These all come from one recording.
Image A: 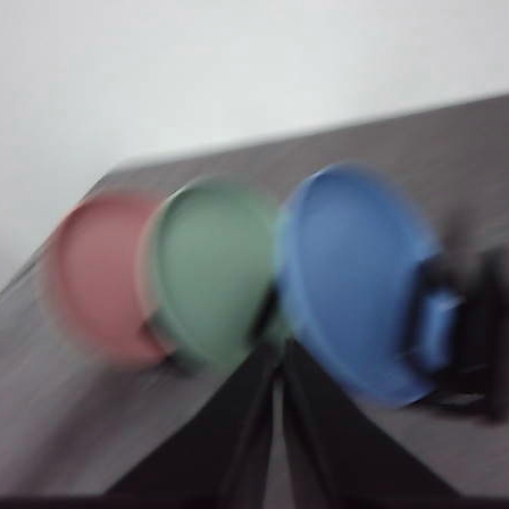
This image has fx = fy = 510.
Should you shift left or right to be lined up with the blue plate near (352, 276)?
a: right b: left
a
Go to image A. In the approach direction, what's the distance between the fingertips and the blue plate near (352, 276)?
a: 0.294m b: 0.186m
a
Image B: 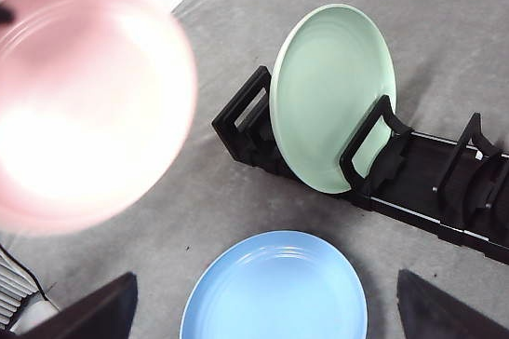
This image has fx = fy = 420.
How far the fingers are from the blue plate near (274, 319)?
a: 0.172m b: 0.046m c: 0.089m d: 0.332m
d
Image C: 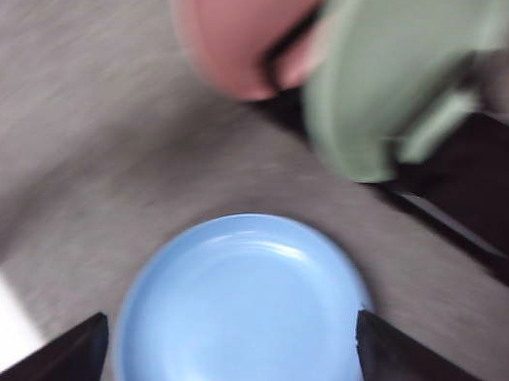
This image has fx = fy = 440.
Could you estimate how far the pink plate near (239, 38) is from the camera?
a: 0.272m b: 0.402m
b
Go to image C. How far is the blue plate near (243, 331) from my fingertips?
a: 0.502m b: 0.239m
b
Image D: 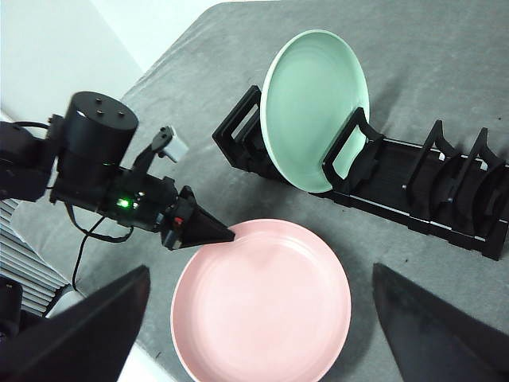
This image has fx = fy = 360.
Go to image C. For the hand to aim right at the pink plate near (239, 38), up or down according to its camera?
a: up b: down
a
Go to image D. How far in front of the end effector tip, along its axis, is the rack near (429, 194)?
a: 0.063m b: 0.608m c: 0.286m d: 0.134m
c
